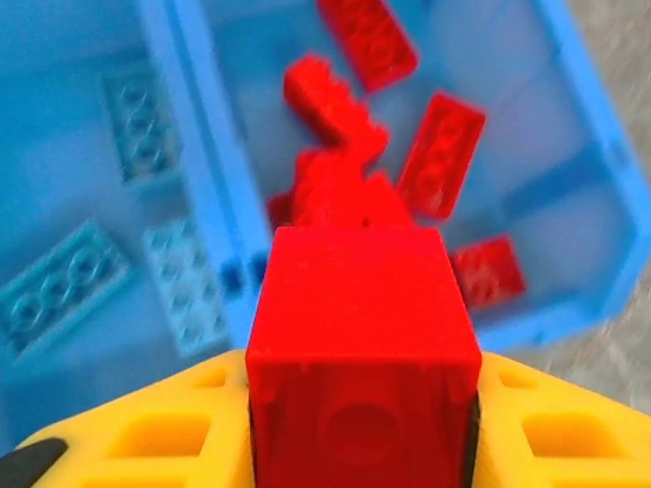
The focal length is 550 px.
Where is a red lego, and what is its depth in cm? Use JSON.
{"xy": [362, 351], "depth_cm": 7.2}
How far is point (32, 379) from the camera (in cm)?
27.0
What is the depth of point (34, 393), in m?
0.268
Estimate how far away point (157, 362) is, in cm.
27.7
